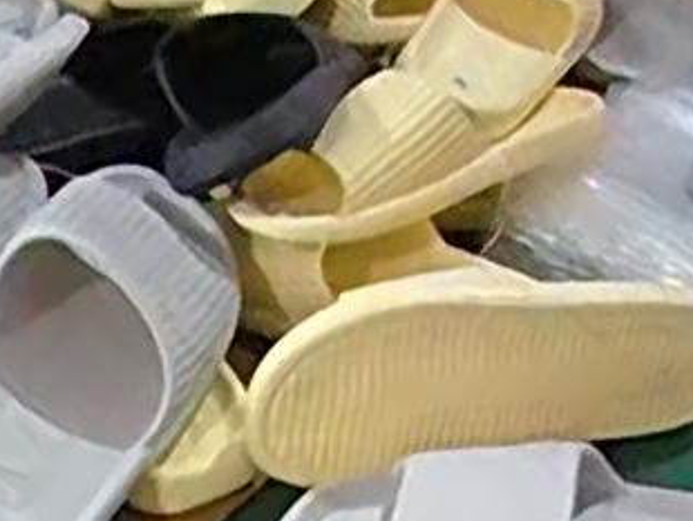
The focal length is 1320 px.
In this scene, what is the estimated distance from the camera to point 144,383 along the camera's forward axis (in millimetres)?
591

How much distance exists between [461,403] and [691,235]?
0.20 m

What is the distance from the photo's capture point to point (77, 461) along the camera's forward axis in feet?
1.90

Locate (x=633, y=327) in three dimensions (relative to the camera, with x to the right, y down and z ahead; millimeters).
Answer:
(139, 32, 633)

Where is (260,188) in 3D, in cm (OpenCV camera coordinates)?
(-4.6, -3.8, 70.2)

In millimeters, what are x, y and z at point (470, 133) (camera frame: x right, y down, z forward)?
(68, -70, 715)

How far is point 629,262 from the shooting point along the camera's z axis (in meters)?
0.73

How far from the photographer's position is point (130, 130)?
0.88 metres

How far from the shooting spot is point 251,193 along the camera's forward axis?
27.76 inches

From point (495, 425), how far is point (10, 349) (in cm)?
23.5

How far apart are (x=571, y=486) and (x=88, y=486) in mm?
209

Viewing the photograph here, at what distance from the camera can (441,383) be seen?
2.060ft

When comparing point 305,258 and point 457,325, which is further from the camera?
point 305,258

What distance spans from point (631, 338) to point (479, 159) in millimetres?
140

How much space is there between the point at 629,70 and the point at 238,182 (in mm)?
428

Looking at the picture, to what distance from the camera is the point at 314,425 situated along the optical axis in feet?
2.02

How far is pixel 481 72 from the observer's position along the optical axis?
2.686ft

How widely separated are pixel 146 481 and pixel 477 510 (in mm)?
154

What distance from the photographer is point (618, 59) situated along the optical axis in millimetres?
1029
